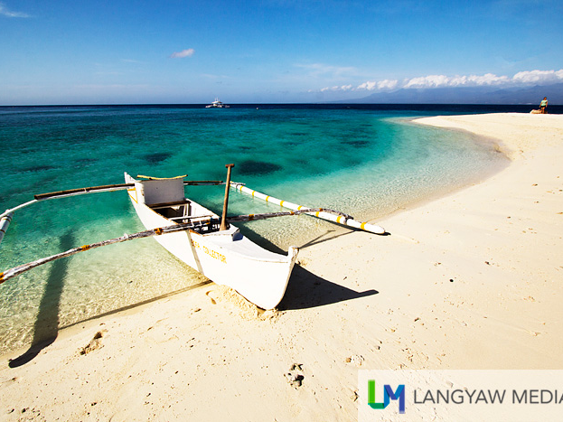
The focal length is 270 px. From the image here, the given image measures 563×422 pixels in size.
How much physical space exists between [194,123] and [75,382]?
4679 cm

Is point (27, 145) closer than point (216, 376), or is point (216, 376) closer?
point (216, 376)

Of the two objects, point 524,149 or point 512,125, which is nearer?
point 524,149

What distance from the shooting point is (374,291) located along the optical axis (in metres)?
5.50

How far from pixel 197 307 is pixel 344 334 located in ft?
9.21

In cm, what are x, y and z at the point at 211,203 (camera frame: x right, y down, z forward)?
(-314, -33, 1185)

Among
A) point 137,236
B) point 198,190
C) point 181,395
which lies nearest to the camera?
point 181,395

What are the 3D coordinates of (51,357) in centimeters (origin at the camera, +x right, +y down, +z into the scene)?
(-385, 244, 427)

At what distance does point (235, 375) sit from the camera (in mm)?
3786

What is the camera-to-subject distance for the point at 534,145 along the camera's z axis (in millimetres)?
20832

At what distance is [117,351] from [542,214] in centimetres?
1154

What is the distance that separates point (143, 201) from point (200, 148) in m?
16.0

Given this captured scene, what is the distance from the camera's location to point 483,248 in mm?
6914

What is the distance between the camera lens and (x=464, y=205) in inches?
394

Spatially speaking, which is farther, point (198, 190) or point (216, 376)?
point (198, 190)

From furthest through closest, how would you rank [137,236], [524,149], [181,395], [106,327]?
[524,149] → [137,236] → [106,327] → [181,395]

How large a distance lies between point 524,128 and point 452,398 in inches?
1365

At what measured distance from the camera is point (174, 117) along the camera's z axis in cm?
5749

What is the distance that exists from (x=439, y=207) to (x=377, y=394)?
27.9 feet

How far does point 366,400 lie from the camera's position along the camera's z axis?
11.4 feet

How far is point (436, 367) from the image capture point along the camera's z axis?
12.7ft

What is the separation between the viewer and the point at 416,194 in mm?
12517

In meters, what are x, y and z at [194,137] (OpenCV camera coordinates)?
(-9.66, -8.10, 29.16)
